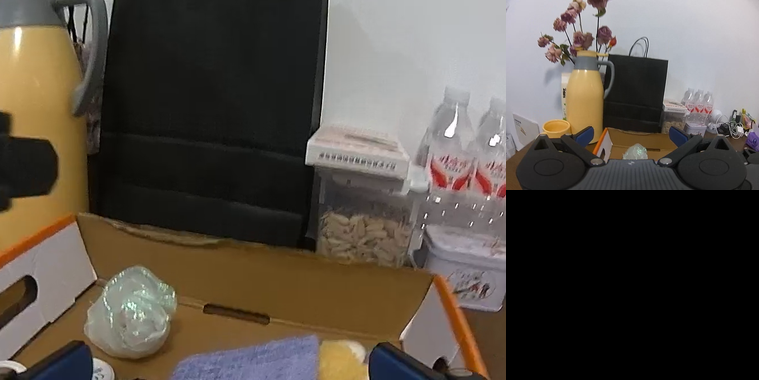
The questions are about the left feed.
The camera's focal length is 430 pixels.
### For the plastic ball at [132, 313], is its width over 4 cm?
yep

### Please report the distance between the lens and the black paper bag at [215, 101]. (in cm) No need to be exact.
Its depth is about 45 cm.

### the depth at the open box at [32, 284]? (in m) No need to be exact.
Approximately 0.32 m.

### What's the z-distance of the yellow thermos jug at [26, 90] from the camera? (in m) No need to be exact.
Somewhere near 0.35 m.

